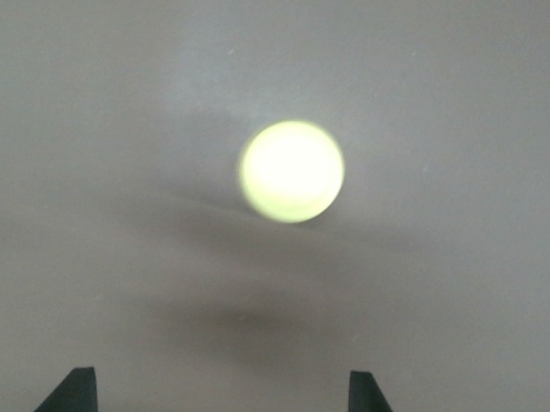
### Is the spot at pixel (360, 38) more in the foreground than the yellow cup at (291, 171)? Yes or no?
no

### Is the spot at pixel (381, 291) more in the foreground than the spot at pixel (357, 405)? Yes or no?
no

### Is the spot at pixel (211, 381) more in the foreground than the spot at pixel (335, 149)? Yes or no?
no

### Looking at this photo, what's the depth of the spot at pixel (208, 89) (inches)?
12.4

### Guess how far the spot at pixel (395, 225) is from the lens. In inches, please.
12.8

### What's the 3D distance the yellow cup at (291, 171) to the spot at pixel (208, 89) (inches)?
4.6

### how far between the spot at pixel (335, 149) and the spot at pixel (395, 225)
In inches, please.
4.4

